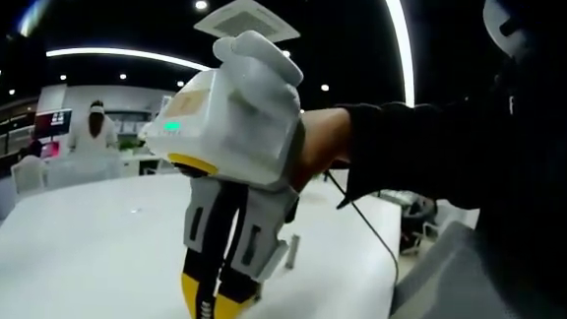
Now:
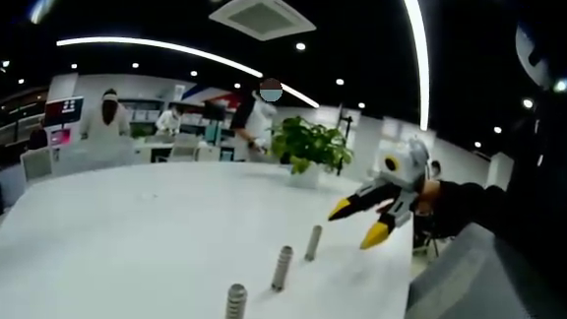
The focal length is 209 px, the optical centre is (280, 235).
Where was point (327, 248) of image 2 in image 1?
[306, 256]
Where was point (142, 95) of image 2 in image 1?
[129, 106]
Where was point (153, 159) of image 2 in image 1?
[141, 172]
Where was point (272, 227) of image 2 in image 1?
hidden
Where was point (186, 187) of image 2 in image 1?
[172, 200]
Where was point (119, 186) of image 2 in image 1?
[108, 201]
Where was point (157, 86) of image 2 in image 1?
[145, 97]
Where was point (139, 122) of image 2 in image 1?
[127, 134]
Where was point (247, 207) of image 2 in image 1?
hidden
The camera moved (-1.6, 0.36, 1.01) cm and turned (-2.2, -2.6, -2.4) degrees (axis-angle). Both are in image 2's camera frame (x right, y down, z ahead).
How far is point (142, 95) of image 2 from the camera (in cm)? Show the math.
Same point in image 1: (129, 106)
Lens distortion: too large to triangulate
Estimated depth ≈ 281.3 cm
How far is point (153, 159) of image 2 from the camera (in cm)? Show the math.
Same point in image 1: (141, 172)
Lens distortion: too large to triangulate
Estimated depth ≈ 229.9 cm
